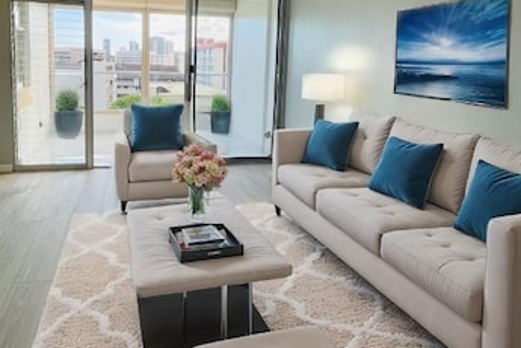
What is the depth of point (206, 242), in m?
2.08
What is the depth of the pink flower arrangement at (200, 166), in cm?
235.5
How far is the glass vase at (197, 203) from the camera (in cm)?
243.8
